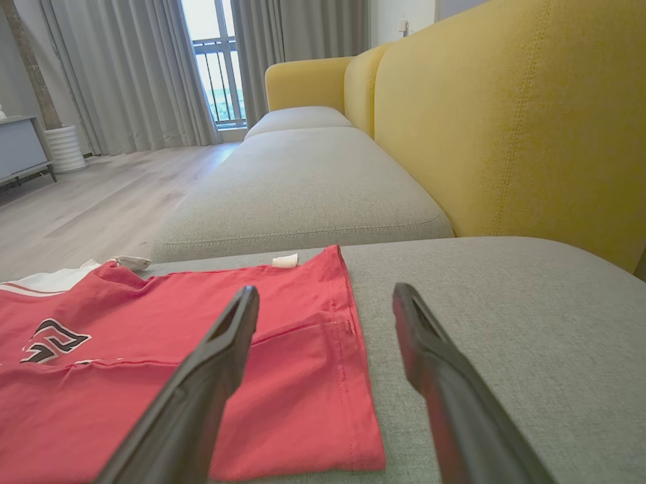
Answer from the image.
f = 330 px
the surface at [110, 152] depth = 351 cm.
estimated depth of the surface at [600, 392] = 20 cm.
the surface at [416, 95] depth (from camera) = 87 cm.
camera proximity the surface at [459, 22] vs the surface at [315, 284] = The surface at [315, 284].
the surface at [295, 380] depth estimate = 20 cm.
Distance (the surface at [416, 95], the surface at [459, 22]) = 21 cm.
the surface at [135, 89] camera range = 332 cm.
